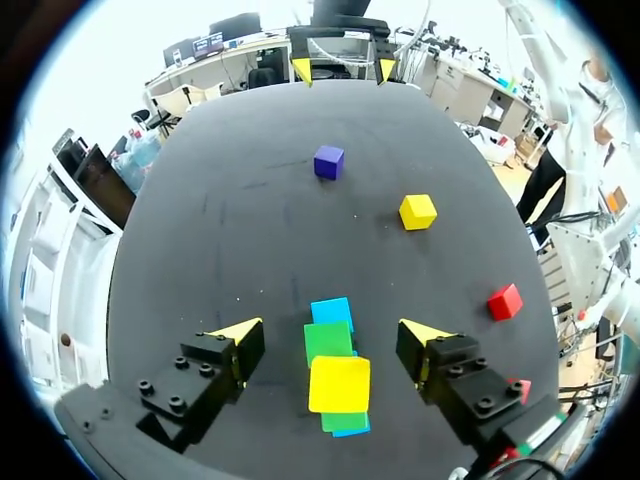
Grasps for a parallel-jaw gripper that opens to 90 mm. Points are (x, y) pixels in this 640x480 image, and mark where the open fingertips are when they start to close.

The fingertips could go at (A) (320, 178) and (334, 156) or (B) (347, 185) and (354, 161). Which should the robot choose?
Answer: A

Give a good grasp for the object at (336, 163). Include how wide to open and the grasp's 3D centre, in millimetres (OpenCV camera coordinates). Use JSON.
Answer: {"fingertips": [[310, 163], [348, 172]], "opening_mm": 54, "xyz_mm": [-1, -104, 270]}

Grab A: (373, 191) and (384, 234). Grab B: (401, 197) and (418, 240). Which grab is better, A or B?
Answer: B

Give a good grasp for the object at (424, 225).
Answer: [[405, 194], [428, 242]]

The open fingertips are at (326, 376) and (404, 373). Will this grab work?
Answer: No

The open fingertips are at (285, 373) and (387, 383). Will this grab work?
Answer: Yes

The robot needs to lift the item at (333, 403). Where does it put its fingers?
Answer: [[296, 375], [377, 376]]

